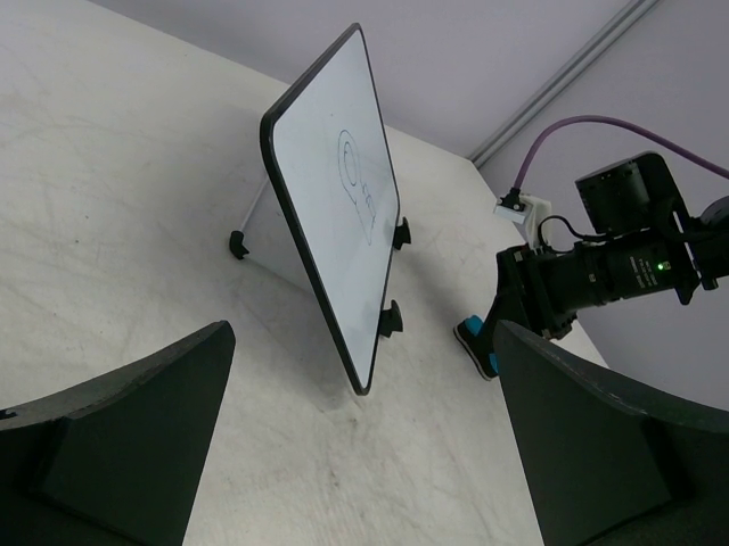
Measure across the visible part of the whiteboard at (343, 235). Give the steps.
Real span ≈ 21.9 cm
Edge pixels: (307, 70), (373, 367)
Span in pixels = √((373 - 307)² + (367 - 70)²) = 304 px
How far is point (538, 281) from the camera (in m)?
0.43
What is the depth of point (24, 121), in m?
0.32
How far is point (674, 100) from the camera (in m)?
0.76
